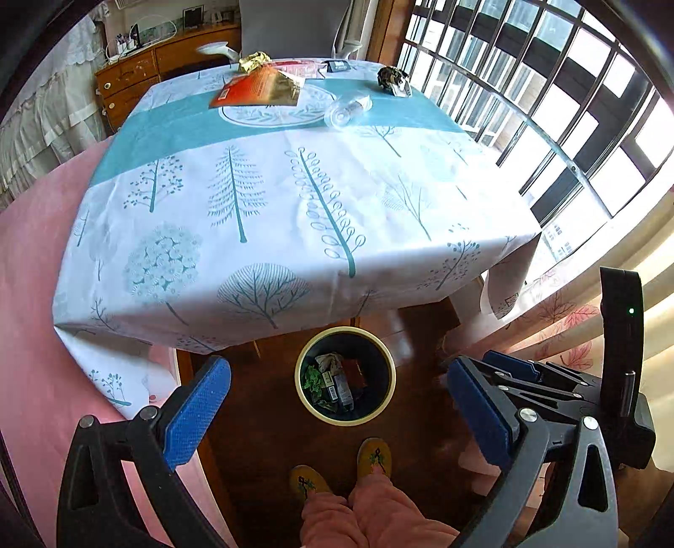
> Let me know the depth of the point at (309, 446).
0.721 meters from the camera.
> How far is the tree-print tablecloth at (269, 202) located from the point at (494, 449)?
Around 0.262 meters.
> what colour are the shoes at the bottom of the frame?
The shoes are yellow.
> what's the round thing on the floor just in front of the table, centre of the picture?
a trash bin
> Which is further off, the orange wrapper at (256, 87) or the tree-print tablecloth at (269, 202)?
Farther: the orange wrapper
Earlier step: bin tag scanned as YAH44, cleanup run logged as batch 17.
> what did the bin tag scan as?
The bin tag scanned as YAH44.
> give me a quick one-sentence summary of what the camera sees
A two-jawed gripper faces a table with a tree-print cloth and some litter on it, with a bin on the floor in front and a barred window to the right.
